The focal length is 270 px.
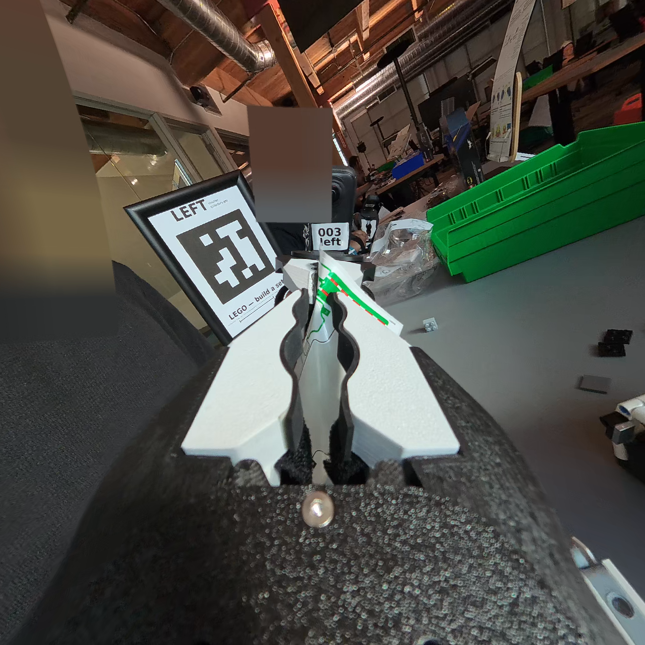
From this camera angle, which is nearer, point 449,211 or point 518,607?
point 518,607

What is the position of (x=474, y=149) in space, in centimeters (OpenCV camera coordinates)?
(65.1, -73.7, 115.7)

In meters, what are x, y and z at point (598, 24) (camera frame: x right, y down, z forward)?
(4.647, -5.020, 4.556)

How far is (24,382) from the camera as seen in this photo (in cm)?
18.9

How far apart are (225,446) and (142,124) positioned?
4.08 meters

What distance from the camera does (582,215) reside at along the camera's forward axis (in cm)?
38.1

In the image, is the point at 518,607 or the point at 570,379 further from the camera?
the point at 570,379

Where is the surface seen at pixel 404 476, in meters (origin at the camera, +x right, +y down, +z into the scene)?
(0.019, 0.035, 0.062)

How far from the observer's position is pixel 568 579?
44mm

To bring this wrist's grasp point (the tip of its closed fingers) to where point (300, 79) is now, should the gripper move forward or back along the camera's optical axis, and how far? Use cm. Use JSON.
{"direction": "forward", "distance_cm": 299.1}

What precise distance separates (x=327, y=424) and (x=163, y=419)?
85 mm

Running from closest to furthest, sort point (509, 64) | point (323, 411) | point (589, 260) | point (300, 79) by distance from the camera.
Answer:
1. point (323, 411)
2. point (589, 260)
3. point (509, 64)
4. point (300, 79)

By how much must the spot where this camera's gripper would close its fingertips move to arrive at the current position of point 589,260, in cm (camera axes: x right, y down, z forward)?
(35.1, -6.6, 20.3)

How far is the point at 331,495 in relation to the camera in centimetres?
5.2

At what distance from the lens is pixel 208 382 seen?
0.265 ft

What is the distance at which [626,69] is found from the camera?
172.50 inches

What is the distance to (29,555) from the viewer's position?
15.7 cm

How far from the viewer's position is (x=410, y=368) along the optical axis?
8.6 centimetres

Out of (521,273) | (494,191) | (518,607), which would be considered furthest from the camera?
(494,191)

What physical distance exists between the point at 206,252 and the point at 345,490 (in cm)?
56.0

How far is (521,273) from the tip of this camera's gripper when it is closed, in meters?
0.40

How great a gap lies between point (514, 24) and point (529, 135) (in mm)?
3823

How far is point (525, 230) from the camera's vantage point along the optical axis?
1.316ft

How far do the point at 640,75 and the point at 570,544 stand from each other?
364.8 cm

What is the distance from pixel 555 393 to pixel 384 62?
4329 millimetres

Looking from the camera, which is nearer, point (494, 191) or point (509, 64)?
point (494, 191)

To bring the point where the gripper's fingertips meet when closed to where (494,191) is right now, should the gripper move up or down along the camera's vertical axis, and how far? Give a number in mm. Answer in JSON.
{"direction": "up", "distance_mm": 249}
